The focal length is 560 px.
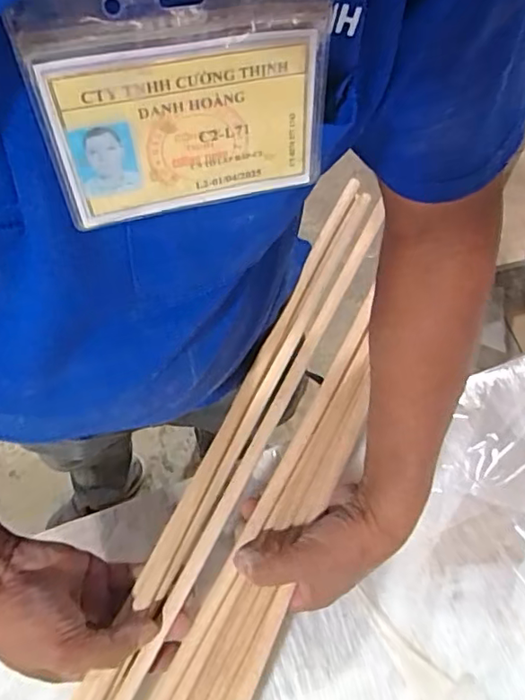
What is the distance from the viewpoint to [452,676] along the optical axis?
485 millimetres

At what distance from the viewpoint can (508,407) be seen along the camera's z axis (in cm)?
56.8

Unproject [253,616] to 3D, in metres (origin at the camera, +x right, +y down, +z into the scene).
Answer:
(-0.004, 0.208, 0.460)

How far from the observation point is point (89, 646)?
1.356 feet

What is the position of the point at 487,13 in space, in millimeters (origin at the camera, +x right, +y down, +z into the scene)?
(95, -142, 219)

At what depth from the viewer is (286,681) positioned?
49.8 centimetres

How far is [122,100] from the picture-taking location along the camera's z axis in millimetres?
182

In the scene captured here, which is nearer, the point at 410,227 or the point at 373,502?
the point at 410,227

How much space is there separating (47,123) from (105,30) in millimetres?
34

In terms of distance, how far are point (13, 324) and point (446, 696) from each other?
456 millimetres

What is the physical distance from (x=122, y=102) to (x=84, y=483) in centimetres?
106.3

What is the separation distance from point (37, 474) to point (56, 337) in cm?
104.0

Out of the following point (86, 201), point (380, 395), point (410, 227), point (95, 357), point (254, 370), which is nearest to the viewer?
point (86, 201)

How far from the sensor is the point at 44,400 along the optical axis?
12.78 inches

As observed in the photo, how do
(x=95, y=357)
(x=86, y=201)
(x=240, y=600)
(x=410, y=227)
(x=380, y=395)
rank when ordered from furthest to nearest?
(x=240, y=600) > (x=380, y=395) > (x=410, y=227) > (x=95, y=357) > (x=86, y=201)

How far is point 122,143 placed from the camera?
19.4cm

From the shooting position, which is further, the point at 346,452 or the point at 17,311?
the point at 346,452

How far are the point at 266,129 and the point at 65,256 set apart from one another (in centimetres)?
10.3

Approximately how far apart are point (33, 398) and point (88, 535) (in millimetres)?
298

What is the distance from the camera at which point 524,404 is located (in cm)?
56.7

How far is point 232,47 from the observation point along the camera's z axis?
18.2cm

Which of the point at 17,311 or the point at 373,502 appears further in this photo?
the point at 373,502

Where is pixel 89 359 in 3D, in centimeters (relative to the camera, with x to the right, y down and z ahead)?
(-9.0, 0.4, 31.0)
